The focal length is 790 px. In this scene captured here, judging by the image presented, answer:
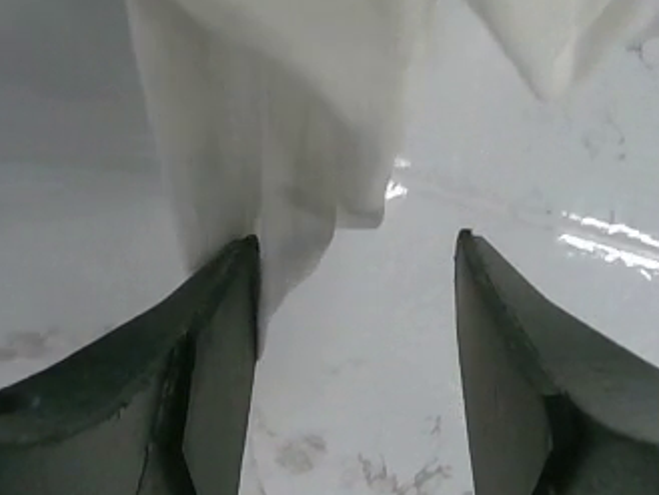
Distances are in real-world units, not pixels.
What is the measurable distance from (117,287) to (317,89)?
2.58 inches

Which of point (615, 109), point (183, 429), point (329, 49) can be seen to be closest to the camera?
point (183, 429)

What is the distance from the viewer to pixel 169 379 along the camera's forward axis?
8.6 cm

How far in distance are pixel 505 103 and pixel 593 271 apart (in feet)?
0.19

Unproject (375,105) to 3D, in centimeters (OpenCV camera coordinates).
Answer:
(0.9, -2.9, 15.8)

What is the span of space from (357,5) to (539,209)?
82 mm

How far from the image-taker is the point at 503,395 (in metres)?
0.10

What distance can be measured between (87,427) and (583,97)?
0.499ft

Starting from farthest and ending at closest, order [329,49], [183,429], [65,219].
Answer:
1. [65,219]
2. [329,49]
3. [183,429]

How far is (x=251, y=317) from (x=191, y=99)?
0.05 m

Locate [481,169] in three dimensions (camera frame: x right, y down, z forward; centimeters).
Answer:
(3.6, -1.9, 18.6)

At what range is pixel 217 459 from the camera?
0.11m

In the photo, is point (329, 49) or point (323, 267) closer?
point (329, 49)

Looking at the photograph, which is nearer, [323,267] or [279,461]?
[323,267]

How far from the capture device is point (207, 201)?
16.5cm

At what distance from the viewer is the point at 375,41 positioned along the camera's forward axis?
147mm

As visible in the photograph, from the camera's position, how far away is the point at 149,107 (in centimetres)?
15.7

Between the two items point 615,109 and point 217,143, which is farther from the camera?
point 615,109

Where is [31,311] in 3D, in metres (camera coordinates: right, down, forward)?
(-0.064, 0.013, 0.175)

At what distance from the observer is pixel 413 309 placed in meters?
0.20

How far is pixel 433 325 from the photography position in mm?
204

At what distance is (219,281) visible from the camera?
0.389 feet

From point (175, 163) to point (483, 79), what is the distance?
71 mm
